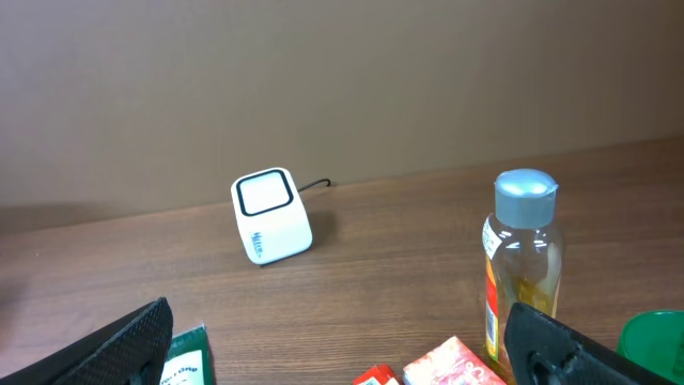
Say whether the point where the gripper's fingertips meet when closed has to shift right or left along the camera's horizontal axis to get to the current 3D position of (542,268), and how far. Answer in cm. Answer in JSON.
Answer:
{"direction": "right", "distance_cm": 12.4}

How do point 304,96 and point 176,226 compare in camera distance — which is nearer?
point 304,96

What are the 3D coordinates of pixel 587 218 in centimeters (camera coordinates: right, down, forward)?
(29.8, 3.3, 41.1)

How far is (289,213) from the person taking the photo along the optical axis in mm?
457

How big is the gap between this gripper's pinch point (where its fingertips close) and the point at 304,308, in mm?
294

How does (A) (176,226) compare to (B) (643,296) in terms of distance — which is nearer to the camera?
(B) (643,296)

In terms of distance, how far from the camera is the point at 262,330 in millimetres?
355

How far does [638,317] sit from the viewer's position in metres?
0.276

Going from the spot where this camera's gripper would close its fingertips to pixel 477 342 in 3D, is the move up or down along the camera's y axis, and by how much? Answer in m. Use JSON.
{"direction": "down", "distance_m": 0.094}

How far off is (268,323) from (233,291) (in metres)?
0.084

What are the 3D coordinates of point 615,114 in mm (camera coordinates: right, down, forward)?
(443, -122, 550)

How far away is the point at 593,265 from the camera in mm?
344

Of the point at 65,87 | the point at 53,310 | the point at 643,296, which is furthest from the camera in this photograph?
the point at 65,87

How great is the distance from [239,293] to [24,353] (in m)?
0.253

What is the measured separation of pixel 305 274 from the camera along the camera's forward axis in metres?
0.425

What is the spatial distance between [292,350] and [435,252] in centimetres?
19.6

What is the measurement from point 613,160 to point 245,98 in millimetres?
593

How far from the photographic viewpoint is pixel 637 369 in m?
0.061

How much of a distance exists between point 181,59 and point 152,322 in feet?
1.922

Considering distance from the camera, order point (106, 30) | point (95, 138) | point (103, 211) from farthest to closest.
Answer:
point (103, 211) > point (95, 138) > point (106, 30)

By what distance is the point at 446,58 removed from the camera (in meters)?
0.536

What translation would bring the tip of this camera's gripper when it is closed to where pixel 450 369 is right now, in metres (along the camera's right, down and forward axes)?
(0.080, 0.093, 0.152)

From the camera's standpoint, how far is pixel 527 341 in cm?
8.4

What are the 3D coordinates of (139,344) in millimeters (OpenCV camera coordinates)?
(-46, 36, 80)

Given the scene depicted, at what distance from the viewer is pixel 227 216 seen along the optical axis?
619 millimetres

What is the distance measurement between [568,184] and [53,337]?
69.8 cm
